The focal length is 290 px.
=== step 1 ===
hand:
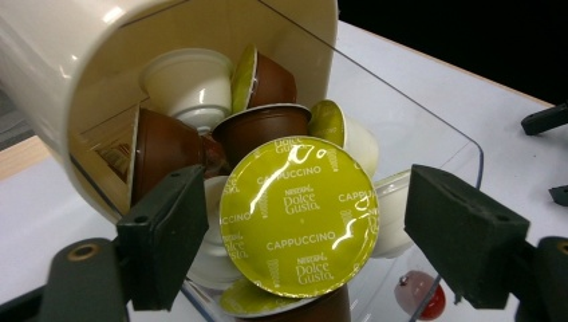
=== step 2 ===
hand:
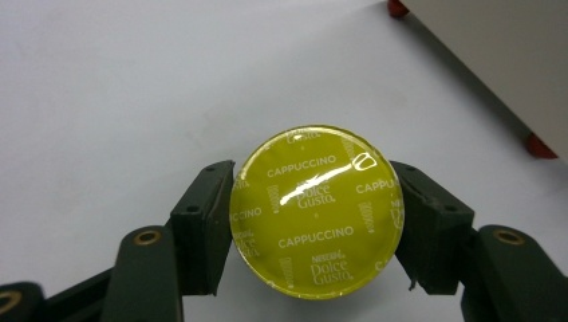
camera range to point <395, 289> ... 12.1 centimeters
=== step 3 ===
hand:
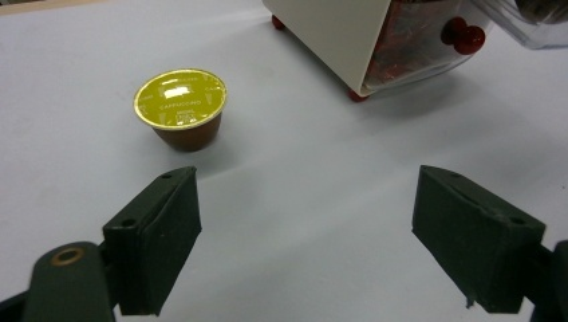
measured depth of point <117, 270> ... 6.4 centimeters
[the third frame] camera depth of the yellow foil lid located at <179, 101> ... 16.5 centimeters
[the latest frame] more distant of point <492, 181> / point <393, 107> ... point <393, 107>
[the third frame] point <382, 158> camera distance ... 19.5 centimeters
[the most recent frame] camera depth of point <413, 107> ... 23.0 centimeters
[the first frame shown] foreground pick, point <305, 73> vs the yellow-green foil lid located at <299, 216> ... the yellow-green foil lid located at <299, 216>
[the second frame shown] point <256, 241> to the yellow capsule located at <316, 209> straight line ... 2.0 centimeters
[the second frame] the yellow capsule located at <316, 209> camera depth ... 8.4 centimeters
